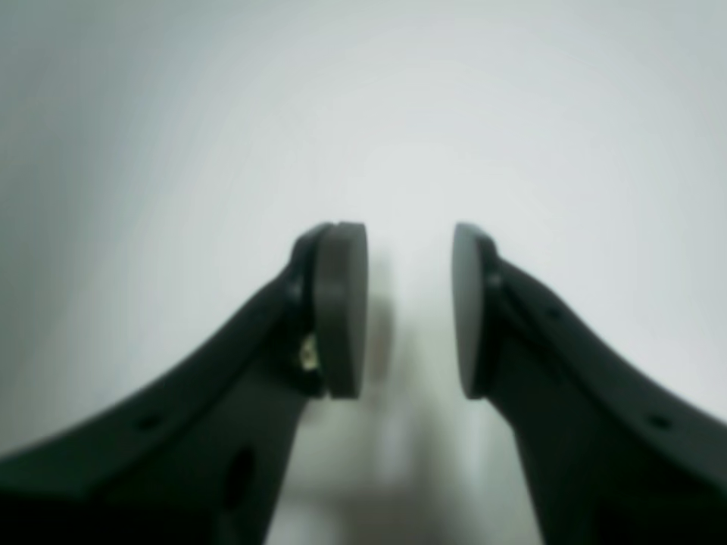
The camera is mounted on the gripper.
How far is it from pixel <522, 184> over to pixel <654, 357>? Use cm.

9

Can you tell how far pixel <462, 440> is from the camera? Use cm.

15

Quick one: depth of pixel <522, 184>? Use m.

0.19

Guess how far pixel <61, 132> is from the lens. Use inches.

10

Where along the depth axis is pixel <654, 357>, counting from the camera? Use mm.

145

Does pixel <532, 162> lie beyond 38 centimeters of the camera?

Nope.

